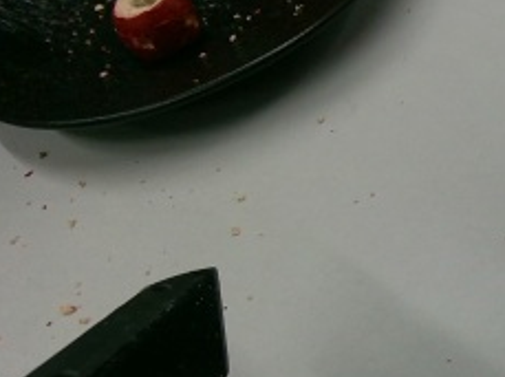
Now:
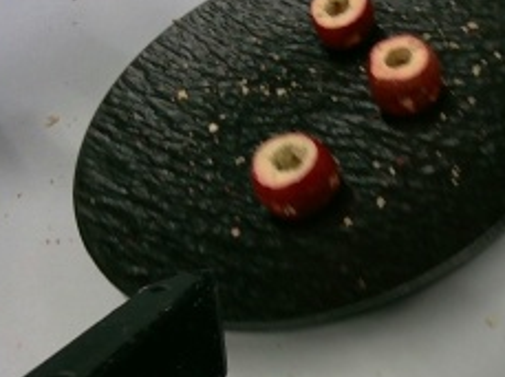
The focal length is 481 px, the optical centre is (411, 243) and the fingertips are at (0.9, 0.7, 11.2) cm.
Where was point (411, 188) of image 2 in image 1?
[261, 27]
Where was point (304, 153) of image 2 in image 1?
out of view
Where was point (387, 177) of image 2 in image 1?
[242, 22]
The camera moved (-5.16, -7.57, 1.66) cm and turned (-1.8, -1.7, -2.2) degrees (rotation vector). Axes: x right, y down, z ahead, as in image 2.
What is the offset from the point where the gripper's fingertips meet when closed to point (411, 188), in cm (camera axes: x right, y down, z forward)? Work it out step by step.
In image 1: (261, 27)
Lens distortion: small
With the camera's turn undone = (261, 27) rotated by (1.8, 1.7, 2.2) degrees = (283, 5)
Shift in y = 5 - 188 = -183 px
Pixels from centre = 5 - 243 = -238 px
Depth = (focal length · move down - pixels from centre · move ahead) / shift = (481 · (-7.57) - (-238) · 1.66) / (-183) = (-3641.17 - (-395.08)) / (-183) = -3246.09 / (-183) = 17.7 cm
Right of the camera = (x - centre x) · depth / focal length = (411 - 411) · 17.7 / 481 = 0.0 cm
Down from the camera = (y - centre y) · depth / focal length = (188 - 243) · 17.7 / 481 = -2.0 cm
From the fingertips = (right, down, depth) - fingertips = (0.0, -2.0, 17.7) - (0.9, 0.7, 11.2) = (-0.9, -2.7, 6.5) cm
Between the fingers? no
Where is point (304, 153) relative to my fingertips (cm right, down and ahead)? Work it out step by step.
In image 1: out of view, so can't triangulate
Estimated depth ≈ 17.2 cm
Right of the camera = (x - centre x) · depth / focal length = (304 - 411) · 17.2 / 481 = -3.8 cm
Down from the camera = (y - centre y) · depth / focal length = (153 - 243) · 17.2 / 481 = -3.2 cm
From the fingertips = (right, down, depth) - fingertips = (-3.8, -3.2, 17.2) - (0.9, 0.7, 11.2) = (-4.7, -3.9, 6.0) cm
Between the fingers? no
